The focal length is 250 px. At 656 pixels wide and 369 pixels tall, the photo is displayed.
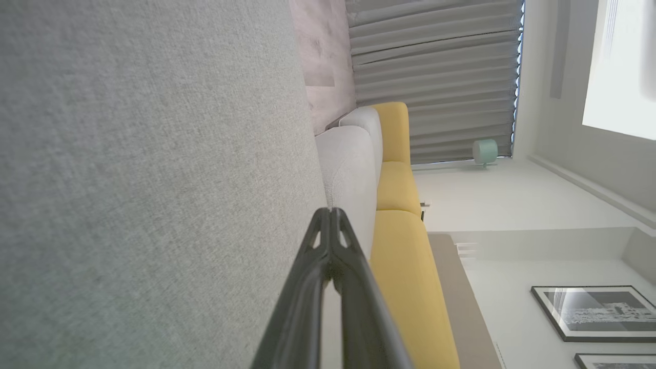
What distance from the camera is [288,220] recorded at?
0.255m

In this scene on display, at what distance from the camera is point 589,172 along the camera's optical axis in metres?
2.295

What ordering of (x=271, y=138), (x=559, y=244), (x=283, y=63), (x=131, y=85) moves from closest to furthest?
1. (x=131, y=85)
2. (x=271, y=138)
3. (x=283, y=63)
4. (x=559, y=244)

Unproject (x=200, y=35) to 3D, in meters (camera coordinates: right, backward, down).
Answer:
(-0.081, -0.156, -0.102)

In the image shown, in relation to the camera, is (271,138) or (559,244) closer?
(271,138)

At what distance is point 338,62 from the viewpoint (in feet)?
7.917

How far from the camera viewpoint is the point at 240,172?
183 millimetres

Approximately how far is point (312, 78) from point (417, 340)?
151.6 cm

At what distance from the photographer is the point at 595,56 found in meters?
2.098

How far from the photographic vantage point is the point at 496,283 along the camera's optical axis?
1.705m

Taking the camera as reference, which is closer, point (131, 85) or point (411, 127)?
point (131, 85)

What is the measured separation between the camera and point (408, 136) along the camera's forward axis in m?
2.790

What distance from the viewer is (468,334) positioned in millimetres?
1136

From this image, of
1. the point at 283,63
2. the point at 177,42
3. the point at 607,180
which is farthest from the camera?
the point at 607,180

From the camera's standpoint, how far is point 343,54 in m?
2.710

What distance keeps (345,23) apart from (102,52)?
3.401 meters

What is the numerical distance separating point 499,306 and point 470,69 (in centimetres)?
278.6

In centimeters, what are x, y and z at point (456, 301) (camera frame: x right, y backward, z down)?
(69.0, -131.8, 56.9)

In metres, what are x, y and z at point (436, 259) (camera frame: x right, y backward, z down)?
(0.728, -1.667, 0.427)

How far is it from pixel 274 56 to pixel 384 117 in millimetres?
2659

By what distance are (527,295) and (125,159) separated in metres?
2.117

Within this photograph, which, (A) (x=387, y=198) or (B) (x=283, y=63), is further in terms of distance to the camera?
(A) (x=387, y=198)

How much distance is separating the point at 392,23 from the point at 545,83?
6.432ft
